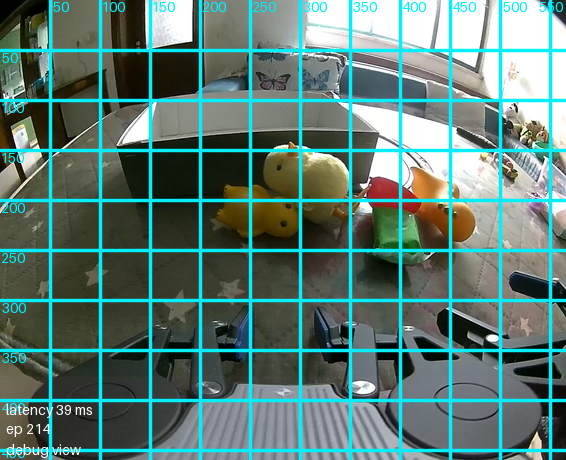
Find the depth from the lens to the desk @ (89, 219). 23.1 centimeters.
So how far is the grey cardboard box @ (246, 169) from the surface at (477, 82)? 323.7 centimeters.
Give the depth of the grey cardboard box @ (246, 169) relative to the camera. 25.8 centimeters.
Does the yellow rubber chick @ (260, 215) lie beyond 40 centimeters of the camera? No.
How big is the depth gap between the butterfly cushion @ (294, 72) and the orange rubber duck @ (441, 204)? 117.8 centimeters.
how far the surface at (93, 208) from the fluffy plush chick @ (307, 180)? 24.8 centimeters.
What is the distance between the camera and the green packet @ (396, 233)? 20.6 centimeters.
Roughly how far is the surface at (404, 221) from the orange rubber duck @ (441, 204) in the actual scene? 5.3 centimeters.
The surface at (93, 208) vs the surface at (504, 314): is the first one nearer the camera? No.
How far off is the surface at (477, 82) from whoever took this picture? 187.3 centimeters.
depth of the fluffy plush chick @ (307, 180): 19.5 centimeters.
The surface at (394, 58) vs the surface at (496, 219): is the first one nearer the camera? No.
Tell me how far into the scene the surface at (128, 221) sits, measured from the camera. 23.3 centimeters.
